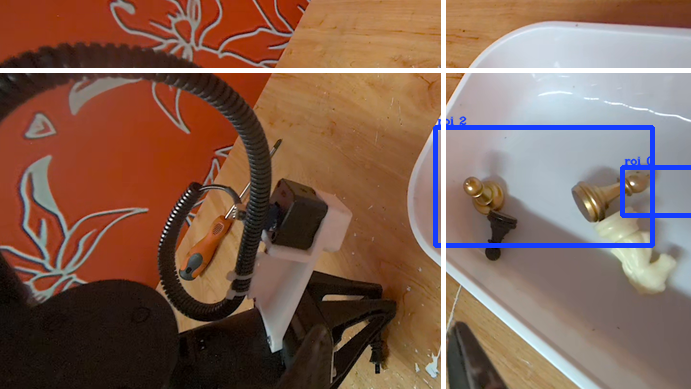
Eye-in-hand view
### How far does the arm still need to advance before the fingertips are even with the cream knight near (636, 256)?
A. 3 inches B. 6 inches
A. 3 inches

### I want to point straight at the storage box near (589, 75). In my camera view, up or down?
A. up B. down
A. up

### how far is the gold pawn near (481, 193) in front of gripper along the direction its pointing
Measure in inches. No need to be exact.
6 inches

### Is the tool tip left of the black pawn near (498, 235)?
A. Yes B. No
A. Yes

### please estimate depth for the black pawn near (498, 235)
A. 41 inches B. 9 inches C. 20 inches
B. 9 inches

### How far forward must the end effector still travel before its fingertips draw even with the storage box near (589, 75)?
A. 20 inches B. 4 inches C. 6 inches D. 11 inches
C. 6 inches

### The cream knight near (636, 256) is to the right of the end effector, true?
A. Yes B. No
A. Yes

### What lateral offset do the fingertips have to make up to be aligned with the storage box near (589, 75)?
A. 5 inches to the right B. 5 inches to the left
A. 5 inches to the right

